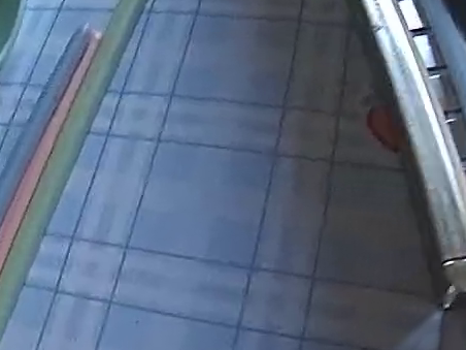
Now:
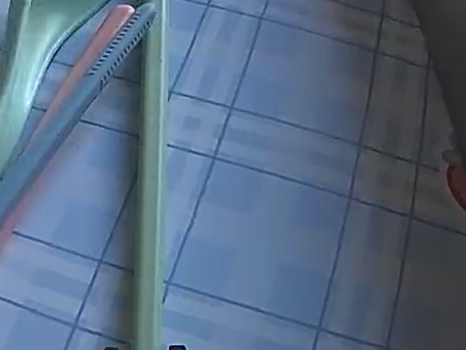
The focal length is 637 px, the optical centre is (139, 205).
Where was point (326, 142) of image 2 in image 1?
[253, 110]
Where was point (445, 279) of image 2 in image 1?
[368, 211]
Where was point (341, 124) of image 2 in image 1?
[267, 92]
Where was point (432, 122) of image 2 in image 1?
[353, 74]
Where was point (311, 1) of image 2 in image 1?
out of view
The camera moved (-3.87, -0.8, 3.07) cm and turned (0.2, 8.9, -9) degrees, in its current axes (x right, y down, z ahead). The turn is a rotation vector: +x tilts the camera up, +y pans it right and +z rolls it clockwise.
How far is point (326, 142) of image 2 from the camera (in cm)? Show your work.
In image 1: (253, 110)
Lens distortion: too large to triangulate
Depth ~ 15.6 cm
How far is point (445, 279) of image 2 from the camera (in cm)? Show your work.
In image 1: (368, 211)
Lens distortion: too large to triangulate
Depth ~ 13.8 cm
